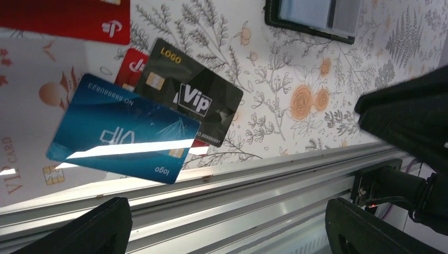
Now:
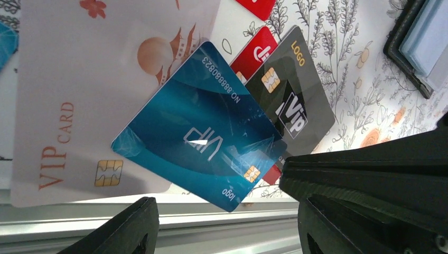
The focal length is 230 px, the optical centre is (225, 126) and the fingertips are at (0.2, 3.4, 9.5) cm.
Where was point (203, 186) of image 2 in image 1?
[135, 168]
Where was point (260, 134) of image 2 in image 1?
[166, 120]
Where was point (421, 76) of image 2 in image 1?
[323, 29]
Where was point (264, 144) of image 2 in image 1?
[175, 127]
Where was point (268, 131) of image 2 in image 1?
[173, 117]
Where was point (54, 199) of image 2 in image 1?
[22, 198]
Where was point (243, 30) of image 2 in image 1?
[113, 56]
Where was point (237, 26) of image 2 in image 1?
[107, 56]
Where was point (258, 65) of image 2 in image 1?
[138, 74]
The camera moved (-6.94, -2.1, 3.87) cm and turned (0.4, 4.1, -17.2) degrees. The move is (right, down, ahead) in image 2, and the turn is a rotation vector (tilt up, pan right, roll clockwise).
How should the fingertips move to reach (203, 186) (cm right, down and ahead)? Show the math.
Match in image 1: (135, 168)
Lens distortion: small
Corrected for the turn = (135, 168) rotated by (-0.4, -4.1, 17.2) degrees = (107, 139)
Shift in x = 107 - 203 = -96 px
Pixels from centre = 107 - 225 = -118 px
Depth = (focal length * move right - pixels from centre * move ahead) / shift = (230 * (-6.94) - (-118) * 3.87) / (-96) = (-1596.2 - (-456.66)) / (-96) = -1139.54 / (-96) = 11.9 cm
Right of the camera = (x - centre x) * depth / focal length = (203 - 225) * 11.9 / 230 = -1.1 cm
Down from the camera = (y - centre y) * depth / focal length = (186 - 126) * 11.9 / 230 = 3.1 cm
Offset = (right, down, depth) - fingertips = (-1.1, 3.1, 11.9) - (0.2, 3.4, 9.5) = (-1.3, -0.3, 2.4) cm
Is that point where the fingertips would close? no
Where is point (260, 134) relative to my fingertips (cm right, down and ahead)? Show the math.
Match in image 1: (166, 120)
Lens distortion: small
Corrected for the turn = (166, 120) rotated by (-0.4, -4.1, 17.2) degrees = (153, 101)
Shift in x = 153 - 260 = -107 px
Pixels from centre = 153 - 225 = -72 px
Depth = (focal length * move right - pixels from centre * move ahead) / shift = (230 * (-6.94) - (-72) * 3.87) / (-107) = (-1596.2 - (-278.64)) / (-107) = -1317.56 / (-107) = 12.3 cm
Right of the camera = (x - centre x) * depth / focal length = (260 - 225) * 12.3 / 230 = 1.9 cm
Down from the camera = (y - centre y) * depth / focal length = (134 - 126) * 12.3 / 230 = 0.4 cm
Offset = (right, down, depth) - fingertips = (1.9, 0.4, 12.3) - (0.2, 3.4, 9.5) = (1.7, -3.0, 2.8) cm
Is that point where the fingertips would close? no
